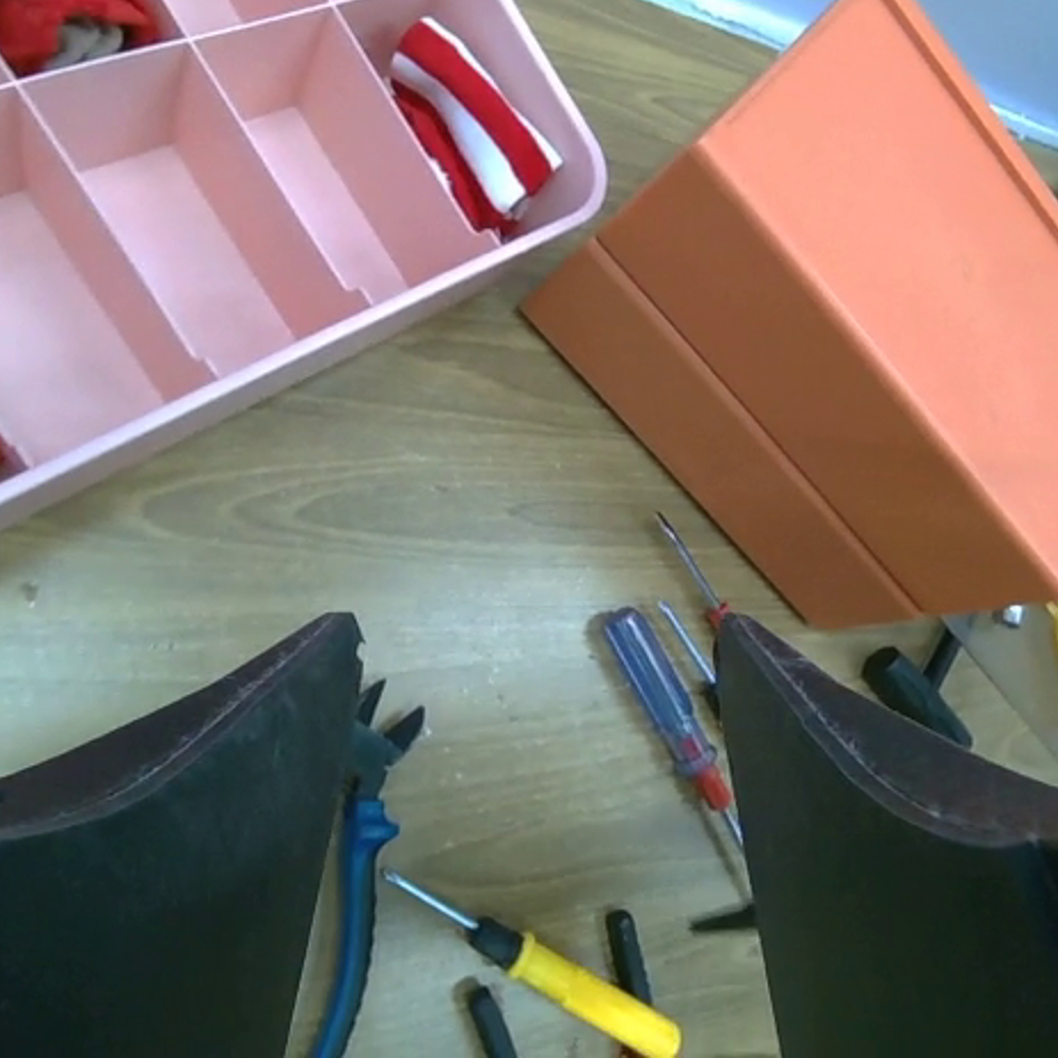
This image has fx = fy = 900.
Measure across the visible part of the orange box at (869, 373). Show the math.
Real size ≈ 21.1 cm
Opposite edges: (714, 517), (1057, 201)
Size in pixels = √((1057 − 714)² + (517 − 201)²) = 466 px
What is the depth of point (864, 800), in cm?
7.5
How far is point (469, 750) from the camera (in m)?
0.377
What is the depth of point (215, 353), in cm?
35.6
